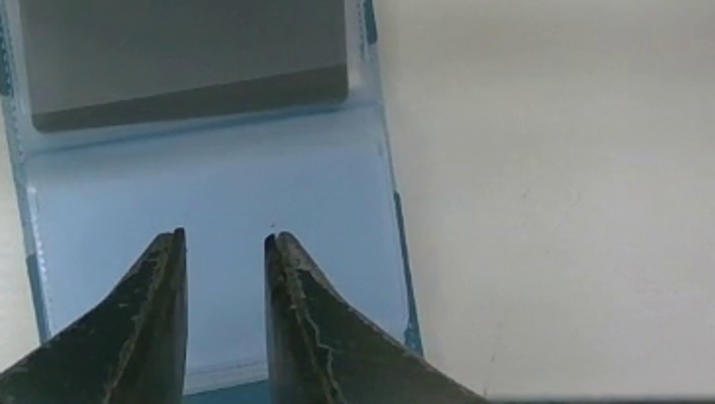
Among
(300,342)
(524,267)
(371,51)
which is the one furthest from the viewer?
(524,267)

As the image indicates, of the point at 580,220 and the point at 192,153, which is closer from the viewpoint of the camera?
the point at 192,153

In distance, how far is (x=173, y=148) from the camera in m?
0.22

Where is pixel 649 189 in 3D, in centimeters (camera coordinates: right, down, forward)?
(8.8, -0.4, 27.4)

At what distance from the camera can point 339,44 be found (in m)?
0.23

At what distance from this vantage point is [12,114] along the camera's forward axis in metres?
0.21

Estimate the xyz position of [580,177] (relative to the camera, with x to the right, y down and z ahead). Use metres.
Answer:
(0.066, -0.008, 0.266)

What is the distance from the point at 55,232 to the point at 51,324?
0.079 ft

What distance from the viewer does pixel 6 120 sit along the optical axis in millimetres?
209

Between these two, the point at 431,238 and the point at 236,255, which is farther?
the point at 431,238

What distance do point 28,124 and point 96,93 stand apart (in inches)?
0.76

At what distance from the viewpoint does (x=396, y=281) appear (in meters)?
0.24

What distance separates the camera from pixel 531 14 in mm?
258

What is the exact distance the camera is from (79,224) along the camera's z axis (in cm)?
21.0

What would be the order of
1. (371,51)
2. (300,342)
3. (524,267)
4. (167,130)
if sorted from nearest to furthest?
(300,342) < (167,130) < (371,51) < (524,267)

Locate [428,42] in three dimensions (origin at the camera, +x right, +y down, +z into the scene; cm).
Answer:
(2.0, -4.6, 24.8)

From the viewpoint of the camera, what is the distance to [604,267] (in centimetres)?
27.1

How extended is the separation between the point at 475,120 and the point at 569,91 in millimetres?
32

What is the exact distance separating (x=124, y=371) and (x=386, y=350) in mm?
29

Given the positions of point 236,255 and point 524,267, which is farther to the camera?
point 524,267

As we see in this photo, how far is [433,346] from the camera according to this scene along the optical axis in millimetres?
255

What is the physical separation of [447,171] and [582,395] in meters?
0.08

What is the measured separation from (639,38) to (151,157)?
0.504ft
